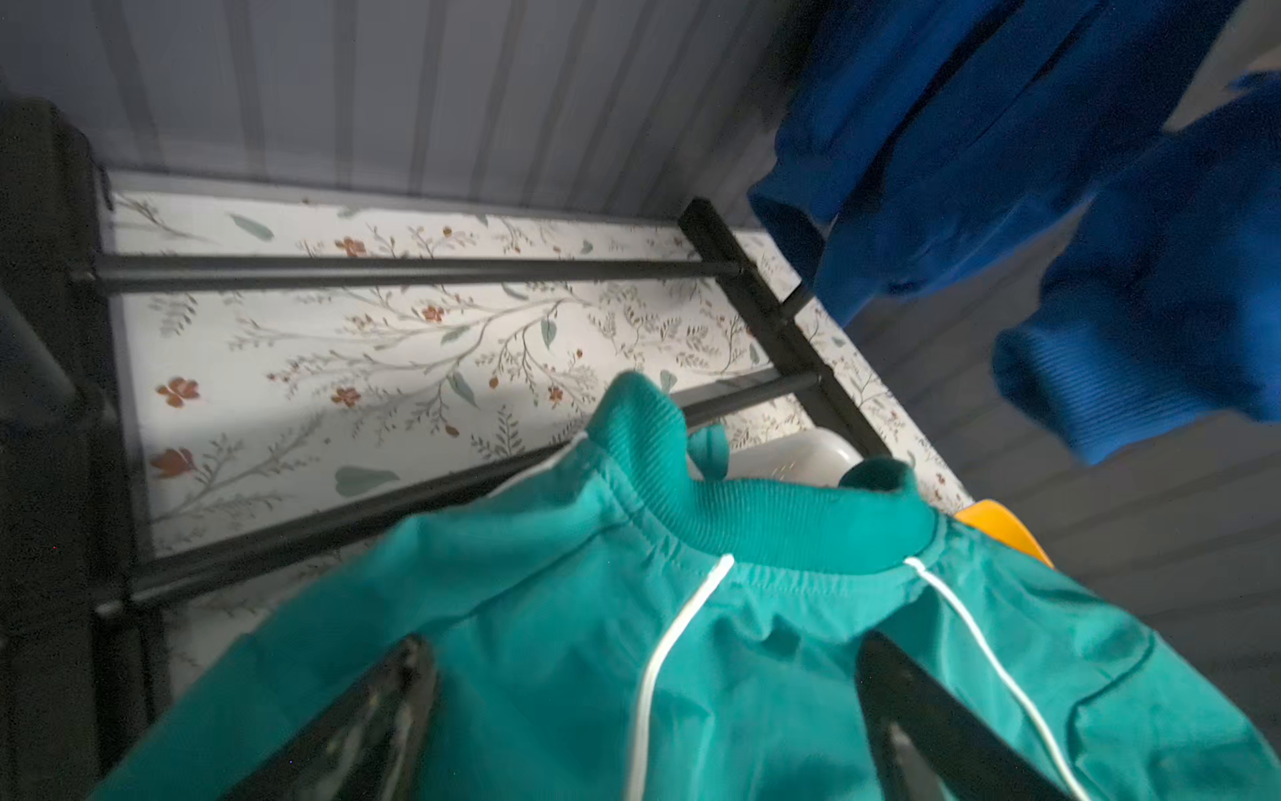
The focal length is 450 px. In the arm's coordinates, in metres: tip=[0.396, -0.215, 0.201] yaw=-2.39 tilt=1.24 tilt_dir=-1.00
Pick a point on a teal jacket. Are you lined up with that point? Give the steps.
Teal jacket: at (544, 582)
Where the gripper would land if lowered straight down: (582, 686)
Error right in the image ≈ -0.014 m
Error up in the image ≈ 0.023 m
Image right, in the arm's axes = (cos(yaw), sin(yaw)) = (cos(-2.39), sin(-2.39)) = (-0.731, -0.683)
Image up, in the arm's axes = (-sin(yaw), cos(yaw)) = (0.683, -0.731)
Move = error right × image right + error up × image up = -0.014 × (-0.731, -0.683) + 0.023 × (0.683, -0.731) = (0.026, -0.007) m
New position = tip + move = (0.396, -0.215) + (0.026, -0.007) = (0.422, -0.222) m
Distance to move = √(0.026² + (-0.007)²) = 0.027 m
Lined up (within 0.02 m)? 0.027 ≥ 0.02, so no
